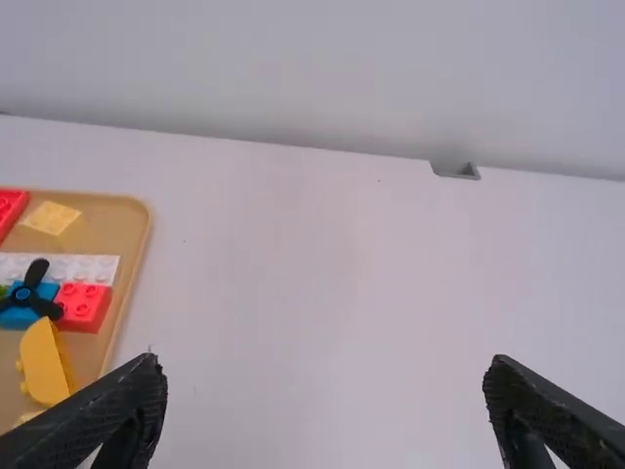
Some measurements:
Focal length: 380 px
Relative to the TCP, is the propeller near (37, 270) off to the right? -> No.
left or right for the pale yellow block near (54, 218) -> Left.
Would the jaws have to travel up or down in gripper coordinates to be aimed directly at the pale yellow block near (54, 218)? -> Down.
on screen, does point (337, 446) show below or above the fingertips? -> Below.
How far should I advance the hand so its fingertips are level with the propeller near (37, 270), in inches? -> 7.1 inches.
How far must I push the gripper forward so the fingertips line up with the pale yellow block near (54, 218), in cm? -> 24.0 centimetres.
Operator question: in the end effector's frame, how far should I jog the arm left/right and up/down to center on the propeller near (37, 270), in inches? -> 8.6 inches to the left and 3.0 inches down.
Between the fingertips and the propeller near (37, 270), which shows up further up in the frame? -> The propeller near (37, 270).
